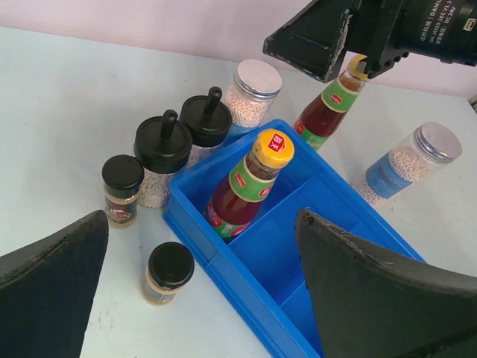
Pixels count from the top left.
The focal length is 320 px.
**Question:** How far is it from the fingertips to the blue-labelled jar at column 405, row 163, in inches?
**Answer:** 15.3 inches

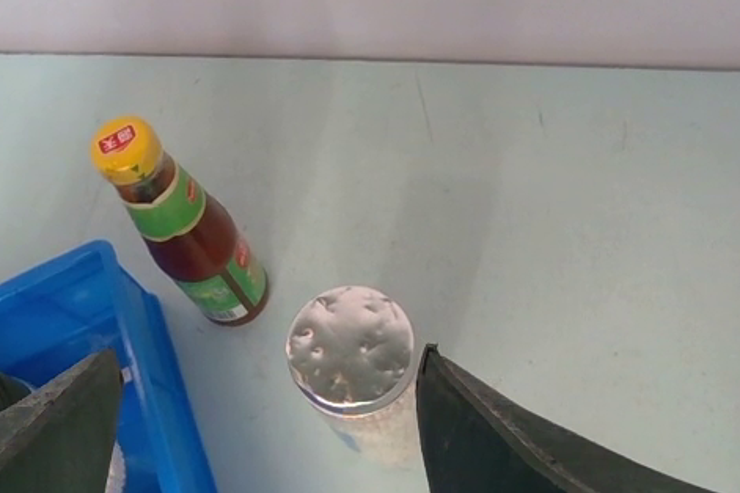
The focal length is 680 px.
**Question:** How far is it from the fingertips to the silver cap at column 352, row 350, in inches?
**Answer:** 5.9 inches

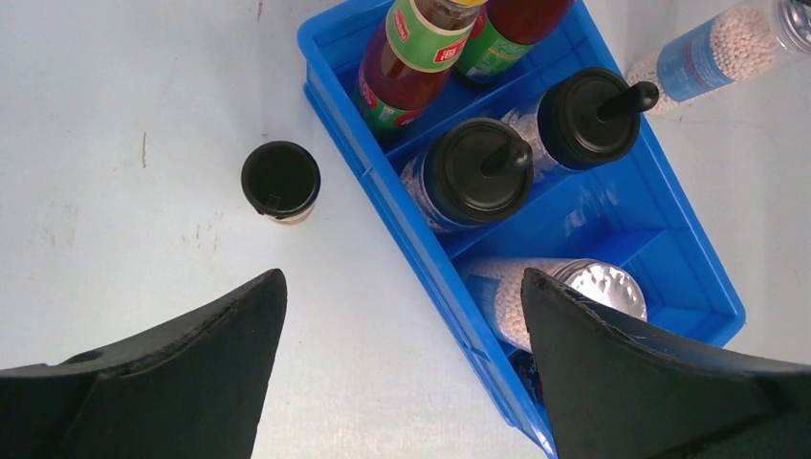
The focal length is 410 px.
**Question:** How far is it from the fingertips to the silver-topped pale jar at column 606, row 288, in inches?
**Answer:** 4.6 inches

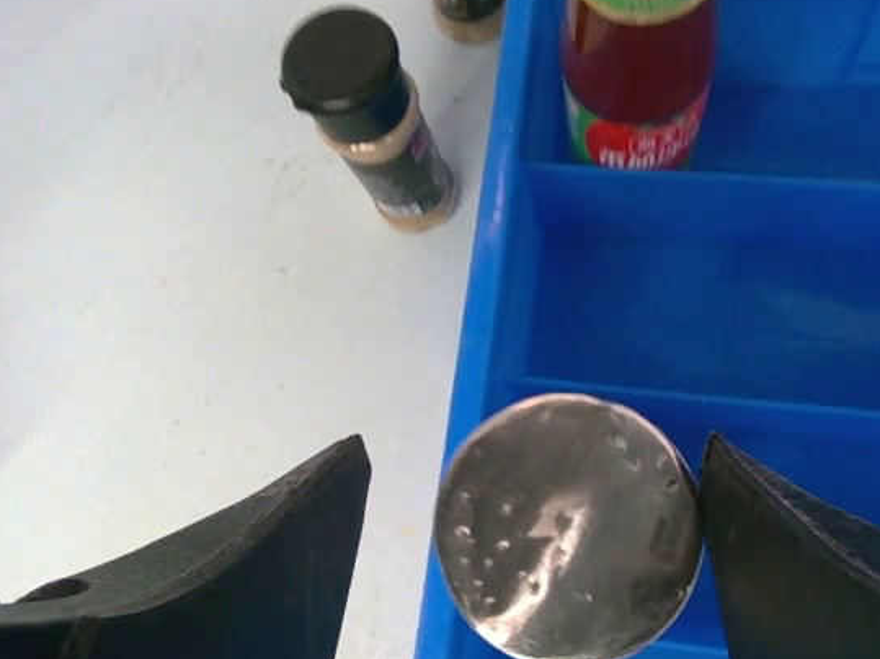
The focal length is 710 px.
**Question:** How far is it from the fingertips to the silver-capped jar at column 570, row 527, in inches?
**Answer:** 0.9 inches

